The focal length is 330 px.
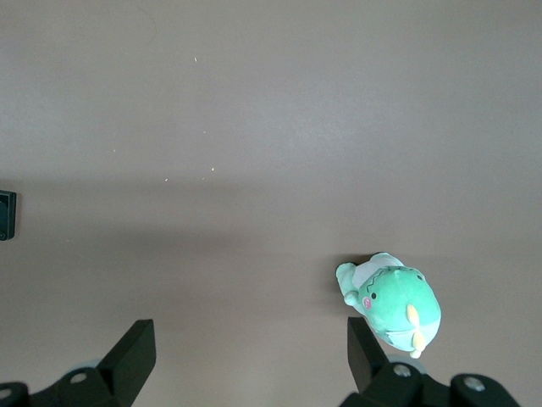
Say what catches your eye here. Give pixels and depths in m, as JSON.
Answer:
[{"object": "phone", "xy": [6, 214], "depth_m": 0.546}]

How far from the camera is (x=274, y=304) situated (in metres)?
0.60

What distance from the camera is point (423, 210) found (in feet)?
1.90

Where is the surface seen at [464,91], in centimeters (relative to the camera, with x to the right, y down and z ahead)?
(32.3, -19.0, 54.7)

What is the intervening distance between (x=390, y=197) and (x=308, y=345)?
313 millimetres

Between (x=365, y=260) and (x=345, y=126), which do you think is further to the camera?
(x=365, y=260)

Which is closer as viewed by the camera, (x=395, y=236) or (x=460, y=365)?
(x=395, y=236)

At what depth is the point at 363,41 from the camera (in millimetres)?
530

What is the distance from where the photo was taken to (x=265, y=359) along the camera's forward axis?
618mm

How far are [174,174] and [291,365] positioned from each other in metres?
0.42

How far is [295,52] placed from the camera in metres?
0.53

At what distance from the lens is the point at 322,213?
0.57 meters

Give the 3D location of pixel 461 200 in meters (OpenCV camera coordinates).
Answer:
(0.334, -0.008, 0.578)

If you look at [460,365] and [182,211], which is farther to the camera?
[460,365]

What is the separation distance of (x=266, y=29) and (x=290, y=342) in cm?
55.0

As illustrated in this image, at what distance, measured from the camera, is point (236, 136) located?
55.0 cm

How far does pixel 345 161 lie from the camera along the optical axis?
0.56m

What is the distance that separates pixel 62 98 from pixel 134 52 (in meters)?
0.14
